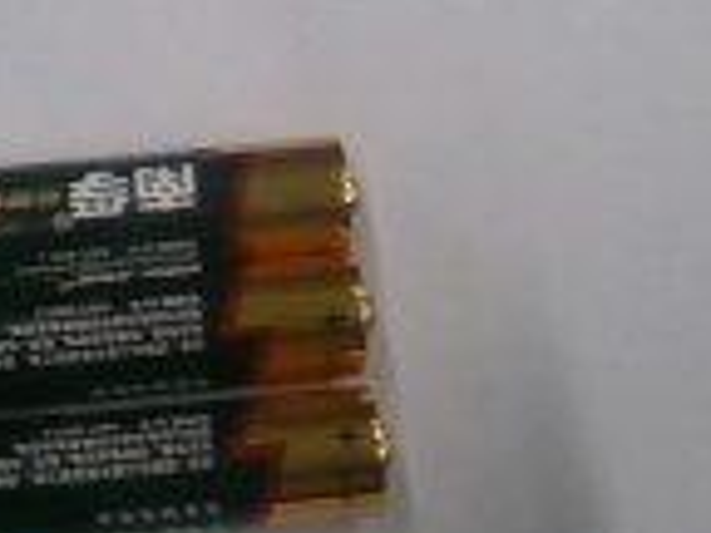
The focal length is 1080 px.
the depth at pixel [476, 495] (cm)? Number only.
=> 12.5
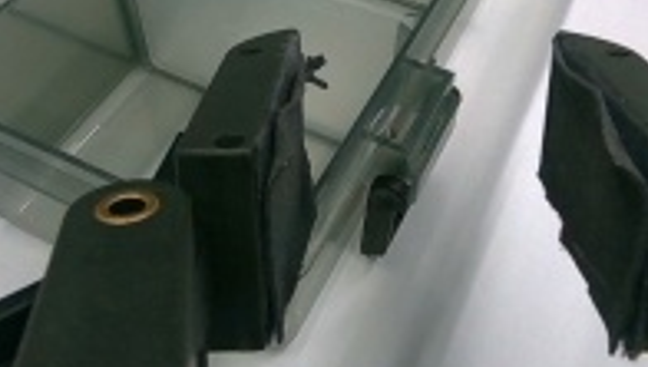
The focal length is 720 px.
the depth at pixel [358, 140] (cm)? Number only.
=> 10.4
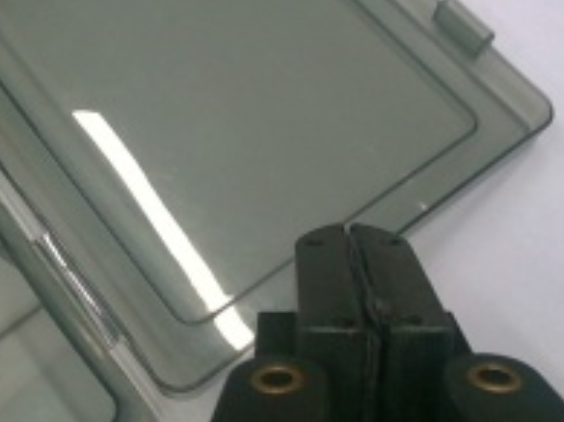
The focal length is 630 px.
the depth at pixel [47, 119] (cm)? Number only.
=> 19.4
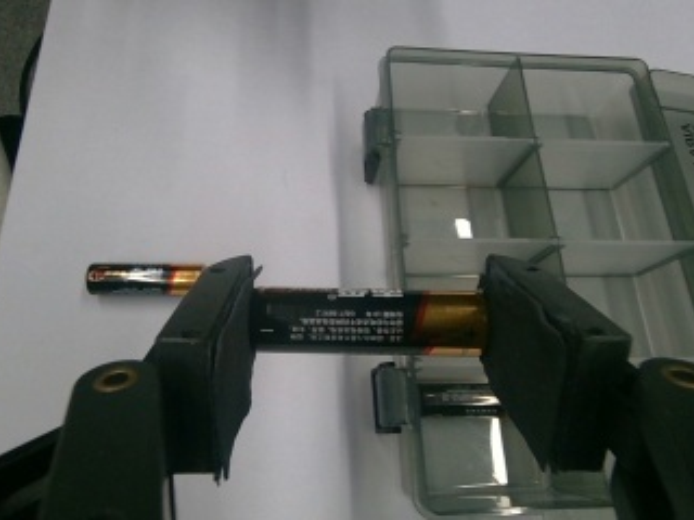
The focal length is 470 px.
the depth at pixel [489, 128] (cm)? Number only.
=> 25.9
